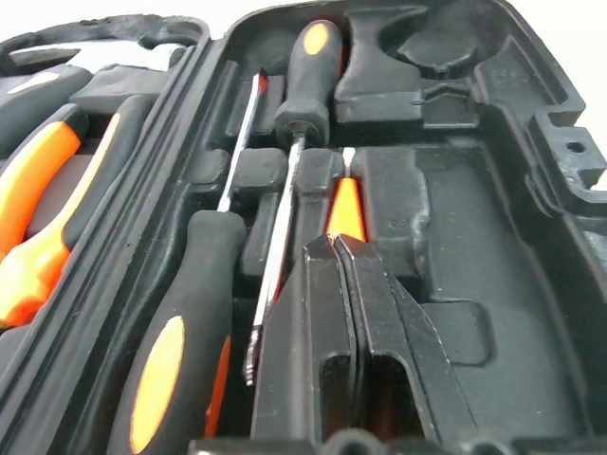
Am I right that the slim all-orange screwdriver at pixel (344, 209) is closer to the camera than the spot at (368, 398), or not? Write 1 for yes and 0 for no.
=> 0
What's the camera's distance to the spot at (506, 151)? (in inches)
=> 5.1 inches
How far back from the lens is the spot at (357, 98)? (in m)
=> 0.146 meters
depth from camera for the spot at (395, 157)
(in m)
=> 0.125 meters
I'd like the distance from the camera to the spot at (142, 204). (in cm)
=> 12.0 centimeters
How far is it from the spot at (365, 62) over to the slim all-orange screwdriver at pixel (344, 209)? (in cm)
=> 7.5 centimeters
